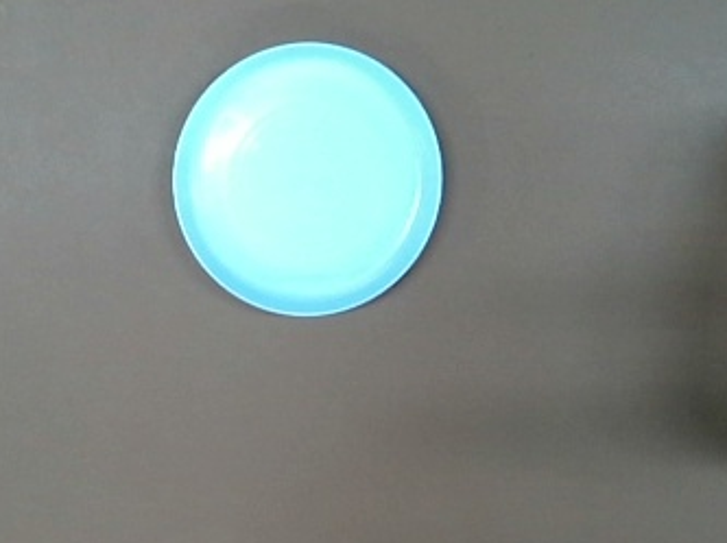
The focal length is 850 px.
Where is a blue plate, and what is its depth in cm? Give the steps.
Position in the image: (308, 155)
Endpoints: (306, 44), (306, 315)
Size in the image = 315 − 44 = 271 px
Physical size ≈ 18.5 cm
Depth = focal length × physical size / size in the image = 850 × 18.5 / 271 = 58.0 cm
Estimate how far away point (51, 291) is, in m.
0.63
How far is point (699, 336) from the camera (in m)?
0.60
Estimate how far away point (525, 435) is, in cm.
62.2
